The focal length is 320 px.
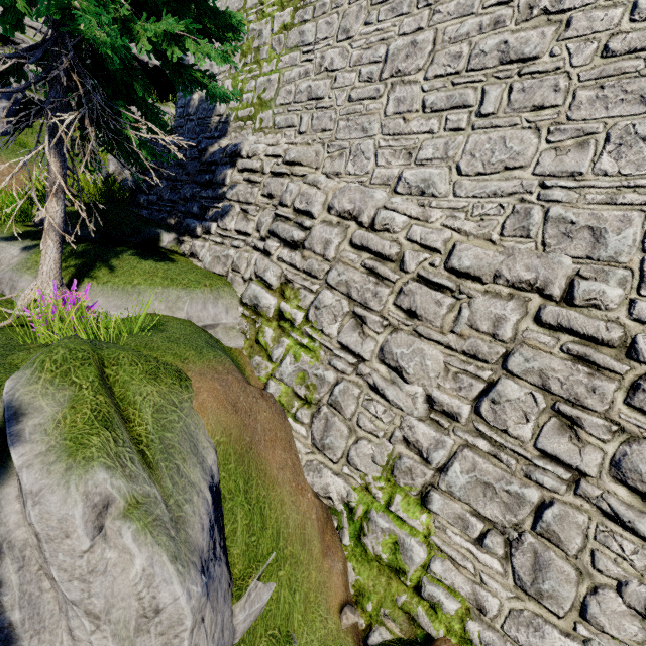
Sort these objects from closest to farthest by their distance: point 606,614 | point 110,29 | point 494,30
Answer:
point 606,614, point 110,29, point 494,30

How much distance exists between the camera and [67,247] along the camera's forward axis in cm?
643

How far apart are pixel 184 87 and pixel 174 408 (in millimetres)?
5203

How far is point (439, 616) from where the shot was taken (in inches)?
148

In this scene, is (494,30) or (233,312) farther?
(233,312)

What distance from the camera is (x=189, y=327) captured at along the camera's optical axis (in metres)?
4.93

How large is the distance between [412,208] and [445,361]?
2286 millimetres

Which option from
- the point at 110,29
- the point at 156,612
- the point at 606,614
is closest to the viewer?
the point at 156,612

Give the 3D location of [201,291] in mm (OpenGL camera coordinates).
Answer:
(-2174, 568, -5773)

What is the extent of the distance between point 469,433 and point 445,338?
1182mm

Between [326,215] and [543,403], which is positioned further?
[326,215]

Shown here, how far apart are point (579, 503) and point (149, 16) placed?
8.82 metres

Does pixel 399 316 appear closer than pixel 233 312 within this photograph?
Yes

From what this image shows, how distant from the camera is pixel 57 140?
4586 millimetres

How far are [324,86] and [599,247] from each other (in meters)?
5.28

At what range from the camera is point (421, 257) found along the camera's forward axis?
4.34 meters

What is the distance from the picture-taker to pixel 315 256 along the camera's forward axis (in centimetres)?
536

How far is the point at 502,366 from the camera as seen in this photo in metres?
3.76

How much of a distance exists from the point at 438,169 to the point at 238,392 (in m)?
4.08

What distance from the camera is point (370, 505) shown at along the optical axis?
4.37m

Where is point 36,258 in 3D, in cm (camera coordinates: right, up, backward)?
(-536, 120, -605)

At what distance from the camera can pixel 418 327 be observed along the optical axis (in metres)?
4.28

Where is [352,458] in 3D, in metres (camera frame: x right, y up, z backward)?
(0.42, -1.91, -4.55)
